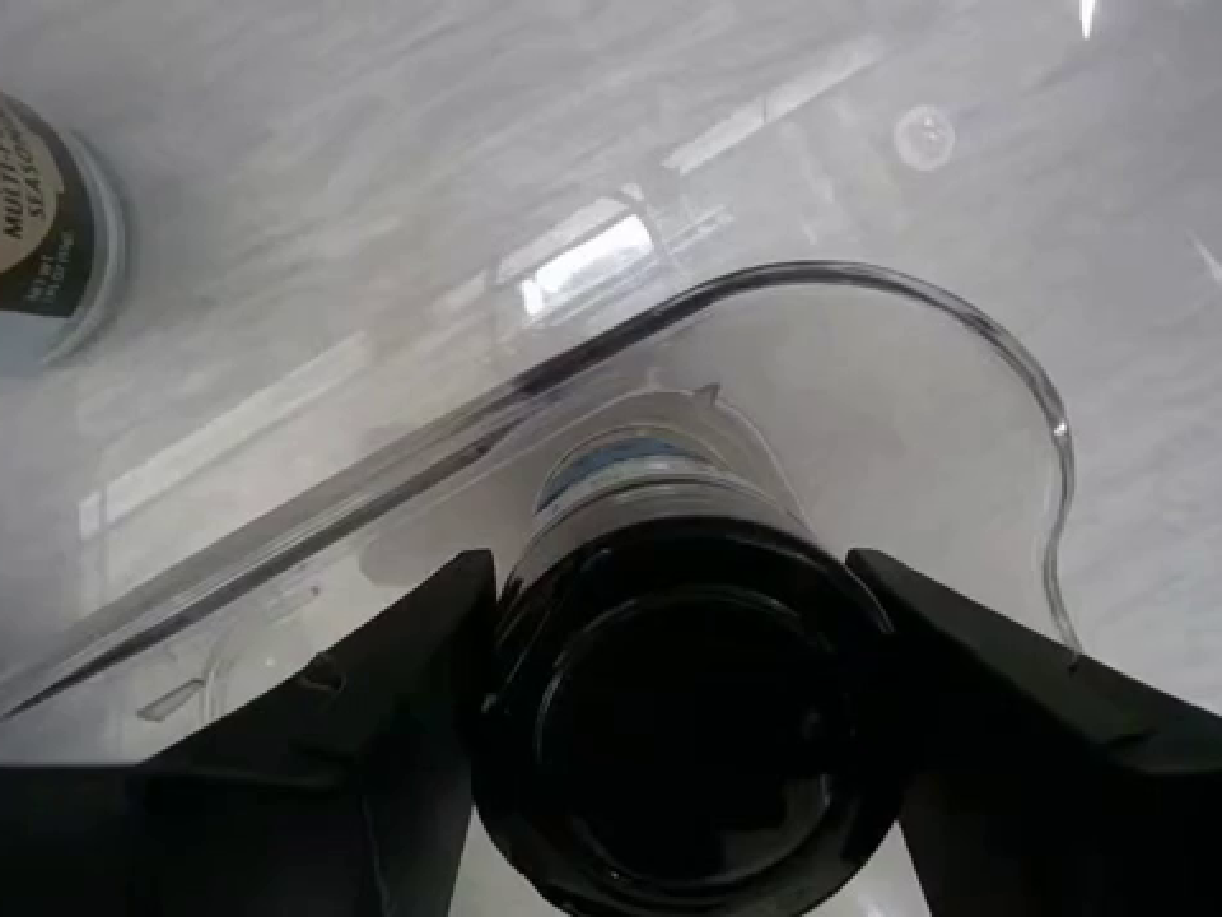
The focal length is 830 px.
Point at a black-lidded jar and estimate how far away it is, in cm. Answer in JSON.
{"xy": [691, 788], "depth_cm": 7.9}
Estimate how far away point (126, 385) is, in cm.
18.7
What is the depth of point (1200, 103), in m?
0.193
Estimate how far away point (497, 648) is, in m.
0.081
